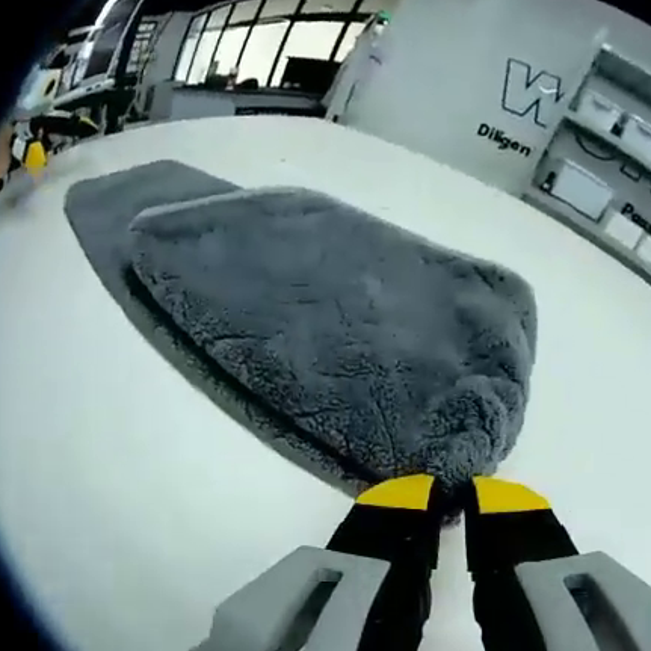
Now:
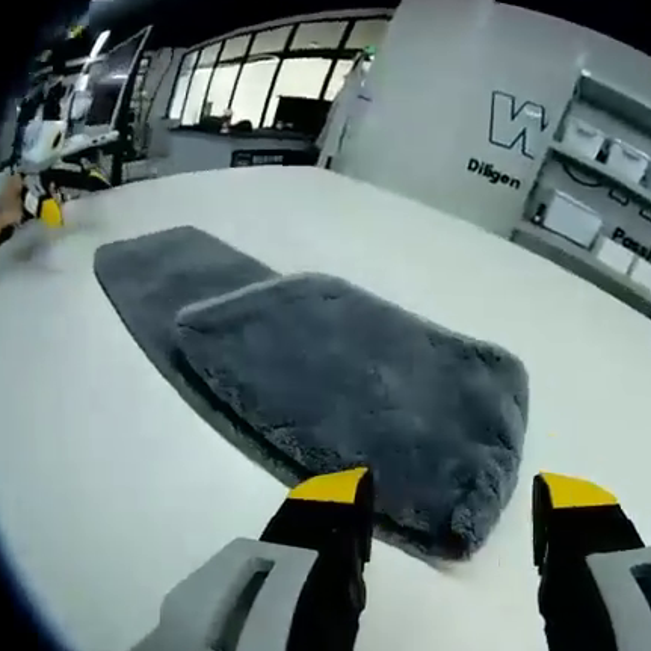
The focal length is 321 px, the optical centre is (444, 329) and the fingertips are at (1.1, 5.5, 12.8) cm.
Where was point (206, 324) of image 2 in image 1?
[161, 229]
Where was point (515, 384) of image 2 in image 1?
[523, 307]
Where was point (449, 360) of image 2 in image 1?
[443, 276]
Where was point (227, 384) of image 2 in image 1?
[172, 291]
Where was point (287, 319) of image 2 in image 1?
[257, 229]
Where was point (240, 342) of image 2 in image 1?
[196, 247]
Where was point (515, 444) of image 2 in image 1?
[522, 377]
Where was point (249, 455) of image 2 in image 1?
[189, 376]
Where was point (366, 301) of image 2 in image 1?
[353, 215]
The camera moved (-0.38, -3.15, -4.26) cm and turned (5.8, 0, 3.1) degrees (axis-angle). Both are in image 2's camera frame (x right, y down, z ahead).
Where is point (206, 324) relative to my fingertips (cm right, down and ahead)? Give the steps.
In image 1: (161, 229)
Lens distortion: too large to triangulate
Depth ≈ 17.0 cm
Right of the camera ≈ -15.8 cm
Down from the camera ≈ -0.3 cm
From the fingertips = (right, down, depth) - fingertips = (-15.8, -0.3, 17.0) - (1.1, 5.5, 12.8) = (-16.9, -5.8, 4.2) cm
Is that point where the fingertips would close? no
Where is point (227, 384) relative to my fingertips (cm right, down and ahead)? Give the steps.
In image 1: (172, 291)
Lens distortion: too large to triangulate
Depth ≈ 15.5 cm
Right of the camera ≈ -12.8 cm
Down from the camera ≈ 3.2 cm
From the fingertips = (right, down, depth) - fingertips = (-12.8, 3.2, 15.5) - (1.1, 5.5, 12.8) = (-13.9, -2.3, 2.7) cm
Is that point where the fingertips would close? no
